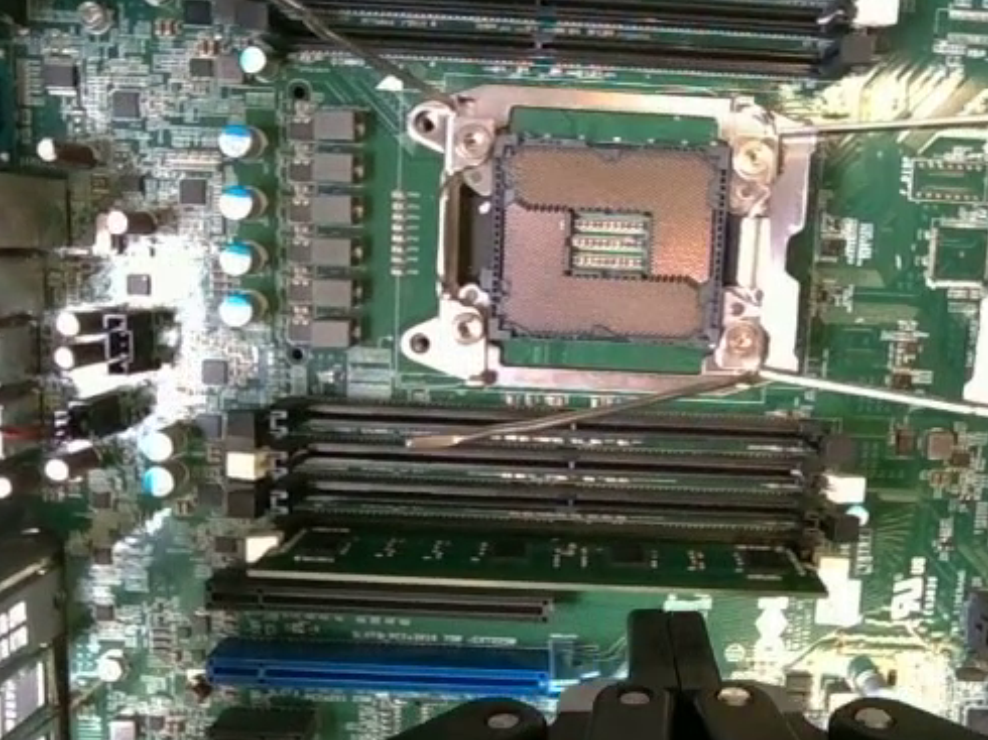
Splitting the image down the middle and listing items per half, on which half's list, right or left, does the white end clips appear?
Right
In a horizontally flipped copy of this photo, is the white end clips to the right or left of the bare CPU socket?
Left
